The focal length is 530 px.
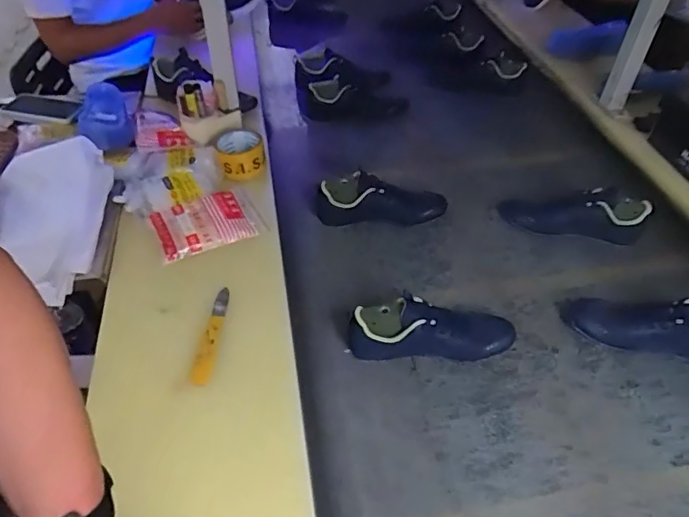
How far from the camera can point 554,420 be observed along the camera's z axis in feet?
2.414

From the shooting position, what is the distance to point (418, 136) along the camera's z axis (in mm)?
1225

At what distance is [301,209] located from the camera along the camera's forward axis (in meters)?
1.016

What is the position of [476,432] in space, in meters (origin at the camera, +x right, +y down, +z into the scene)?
(0.180, 0.238, 0.715)

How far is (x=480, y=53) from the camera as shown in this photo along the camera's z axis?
4.832ft

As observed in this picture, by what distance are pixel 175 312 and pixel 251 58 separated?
2.188 ft

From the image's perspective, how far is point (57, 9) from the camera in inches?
49.76

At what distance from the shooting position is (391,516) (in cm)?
63.5

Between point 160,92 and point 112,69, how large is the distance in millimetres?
424

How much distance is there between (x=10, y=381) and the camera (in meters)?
0.336

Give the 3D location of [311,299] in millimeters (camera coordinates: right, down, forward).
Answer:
(-53, 66, 845)

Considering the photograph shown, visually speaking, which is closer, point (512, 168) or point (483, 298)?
point (483, 298)

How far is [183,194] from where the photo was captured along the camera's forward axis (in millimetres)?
905

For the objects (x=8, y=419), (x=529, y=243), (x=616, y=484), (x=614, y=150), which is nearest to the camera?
(x=8, y=419)

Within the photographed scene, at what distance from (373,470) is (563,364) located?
13.64 inches

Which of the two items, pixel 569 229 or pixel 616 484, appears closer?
pixel 616 484

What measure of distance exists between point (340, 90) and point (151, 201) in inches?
20.58

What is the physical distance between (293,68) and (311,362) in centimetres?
83.3

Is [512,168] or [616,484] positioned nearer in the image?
[616,484]

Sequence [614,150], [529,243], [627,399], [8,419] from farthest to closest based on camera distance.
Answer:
[614,150] → [529,243] → [627,399] → [8,419]

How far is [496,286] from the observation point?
90.0 cm

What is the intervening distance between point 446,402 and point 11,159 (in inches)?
33.41

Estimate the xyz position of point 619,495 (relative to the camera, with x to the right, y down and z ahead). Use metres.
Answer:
(0.348, 0.300, 0.662)
